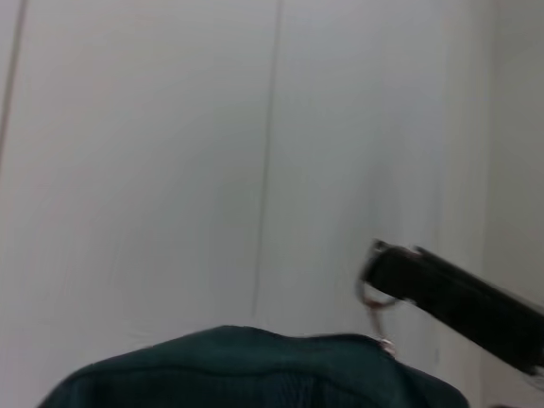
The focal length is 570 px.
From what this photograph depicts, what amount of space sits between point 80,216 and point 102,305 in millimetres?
92

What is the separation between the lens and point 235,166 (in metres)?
0.756

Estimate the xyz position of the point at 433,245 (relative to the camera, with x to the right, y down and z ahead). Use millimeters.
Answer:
(388, 99, 1394)

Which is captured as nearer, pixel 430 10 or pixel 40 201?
pixel 40 201

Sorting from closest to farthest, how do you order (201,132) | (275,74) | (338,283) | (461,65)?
1. (201,132)
2. (275,74)
3. (338,283)
4. (461,65)

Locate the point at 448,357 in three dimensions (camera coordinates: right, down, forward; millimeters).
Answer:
(447, 391, 1470)

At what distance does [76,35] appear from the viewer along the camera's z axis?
0.558 metres

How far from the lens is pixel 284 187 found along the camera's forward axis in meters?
0.852

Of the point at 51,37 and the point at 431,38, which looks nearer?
the point at 51,37

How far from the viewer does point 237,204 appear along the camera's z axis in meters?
0.757

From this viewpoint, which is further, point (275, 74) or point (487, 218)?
point (487, 218)

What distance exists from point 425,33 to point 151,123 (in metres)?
0.941

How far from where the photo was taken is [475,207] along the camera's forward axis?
1714mm

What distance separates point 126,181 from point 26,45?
0.523 ft

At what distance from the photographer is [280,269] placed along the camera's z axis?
2.754 ft

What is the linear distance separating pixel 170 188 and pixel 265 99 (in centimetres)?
23.5

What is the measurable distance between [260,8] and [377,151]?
0.421m

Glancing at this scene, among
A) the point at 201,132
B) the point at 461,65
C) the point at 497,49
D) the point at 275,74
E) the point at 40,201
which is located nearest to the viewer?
the point at 40,201

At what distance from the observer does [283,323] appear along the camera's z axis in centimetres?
84.1

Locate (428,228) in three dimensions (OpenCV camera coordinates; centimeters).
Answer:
(36.8, 5.7, 136.3)

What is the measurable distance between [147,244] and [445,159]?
1051 millimetres

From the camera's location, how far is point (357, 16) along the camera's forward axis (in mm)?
1070

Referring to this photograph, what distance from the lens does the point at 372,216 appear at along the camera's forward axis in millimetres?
1105
